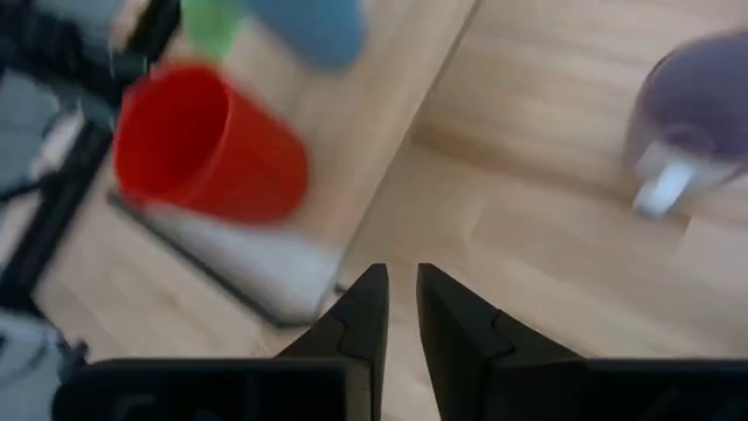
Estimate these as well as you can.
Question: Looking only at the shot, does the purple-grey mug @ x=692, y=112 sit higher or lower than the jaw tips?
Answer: Higher.

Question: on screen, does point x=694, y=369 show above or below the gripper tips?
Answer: Below.

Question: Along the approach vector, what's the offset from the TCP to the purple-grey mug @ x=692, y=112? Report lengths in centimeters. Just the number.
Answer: 18.5

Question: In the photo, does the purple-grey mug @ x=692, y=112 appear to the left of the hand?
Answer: No.

